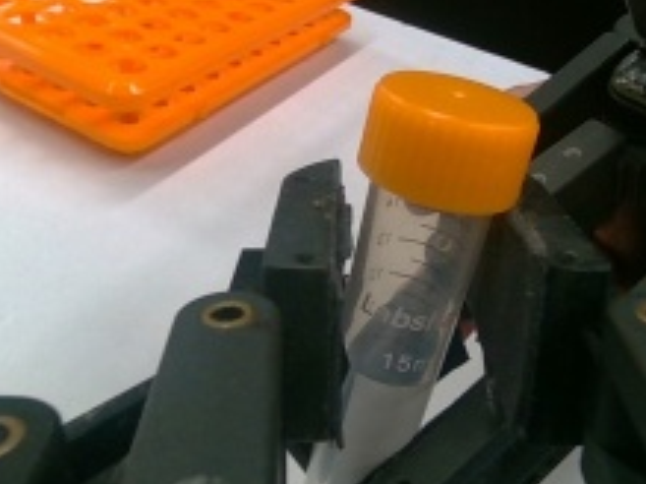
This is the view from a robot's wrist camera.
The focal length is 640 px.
Checking the surface at [588, 72] against the orange-capped centrifuge tube at [420, 281], the farther from the camera turns out to be the surface at [588, 72].
Checking the surface at [320, 84] against the surface at [84, 296], the farther from the camera turns out to be the surface at [320, 84].
Checking the surface at [408, 110] against the surface at [51, 196], the farther from the camera turns out to be the surface at [51, 196].
Checking the surface at [258, 60] against the surface at [494, 352], the farther from the camera turns out to be the surface at [258, 60].
